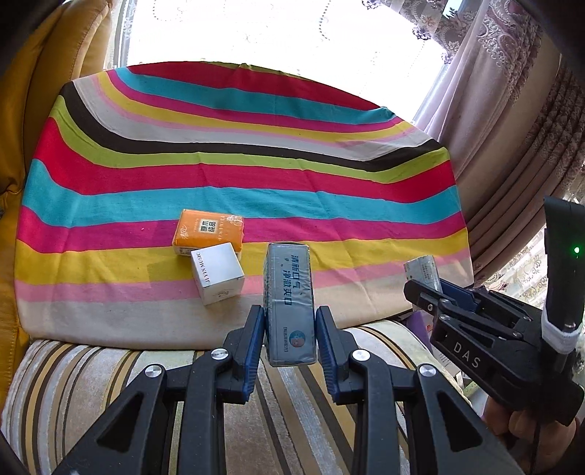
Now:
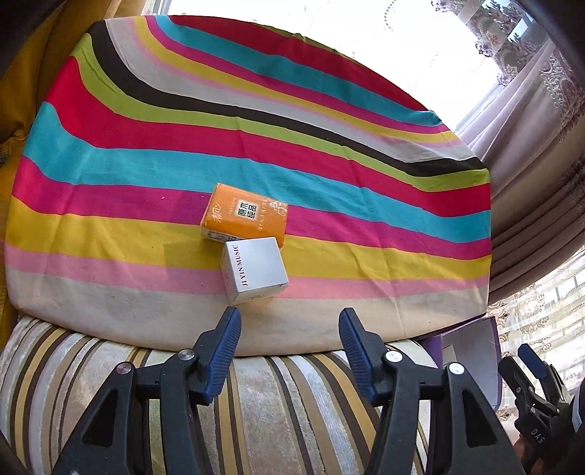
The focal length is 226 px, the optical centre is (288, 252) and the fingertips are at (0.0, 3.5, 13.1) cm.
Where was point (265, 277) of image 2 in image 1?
[225, 274]
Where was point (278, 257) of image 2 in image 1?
[234, 257]
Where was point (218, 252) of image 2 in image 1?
[190, 264]
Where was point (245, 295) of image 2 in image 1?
[209, 290]
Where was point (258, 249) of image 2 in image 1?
[217, 254]
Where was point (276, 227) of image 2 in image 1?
[233, 236]
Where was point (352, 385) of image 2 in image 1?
[322, 374]
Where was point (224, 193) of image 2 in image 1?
[189, 216]
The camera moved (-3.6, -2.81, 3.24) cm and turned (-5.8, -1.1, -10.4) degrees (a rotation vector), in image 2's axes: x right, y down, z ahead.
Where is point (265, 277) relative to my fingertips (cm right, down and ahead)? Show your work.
In image 1: (225, 274)
Lens distortion: small
Corrected for the turn = (225, 274) rotated by (5.8, 1.1, 10.4) degrees = (229, 240)
Shift in y = 240 - 277 = -37 px
Pixels from centre = 240 - 252 = -12 px
Depth = (focal length · move down - pixels from centre · move ahead) / shift = (226 · (-2.81) - (-12) · 3.24) / (-37) = (-635.06 - (-38.88)) / (-37) = -596.18 / (-37) = 16.1 cm
Right of the camera = (x - centre x) · depth / focal length = (265 - 288) · 16.1 / 226 = -1.6 cm
Down from the camera = (y - centre y) · depth / focal length = (277 - 252) · 16.1 / 226 = 1.8 cm
Offset = (right, down, depth) - fingertips = (-1.6, 1.8, 16.1) - (0.0, 3.5, 13.1) = (-1.6, -1.7, 3.0) cm
Is that point where the fingertips would close? no
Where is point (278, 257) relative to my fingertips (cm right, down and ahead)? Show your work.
In image 1: (234, 257)
Lens distortion: small
Corrected for the turn = (234, 257) rotated by (5.8, 1.1, 10.4) degrees = (240, 225)
Shift in x = 240 - 278 = -38 px
Pixels from centre = 240 - 288 = -48 px
Depth = (focal length · move right - pixels from centre · move ahead) / shift = (226 · (-3.6) - (-48) · 3.24) / (-38) = (-813.6 - (-155.52)) / (-38) = -658.08 / (-38) = 17.3 cm
Right of the camera = (x - centre x) · depth / focal length = (278 - 288) · 17.3 / 226 = -0.8 cm
Down from the camera = (y - centre y) · depth / focal length = (257 - 252) · 17.3 / 226 = 0.4 cm
Offset = (right, down, depth) - fingertips = (-0.8, 0.4, 17.3) - (0.0, 3.5, 13.1) = (-0.8, -3.1, 4.2) cm
Is that point where the fingertips would close? no
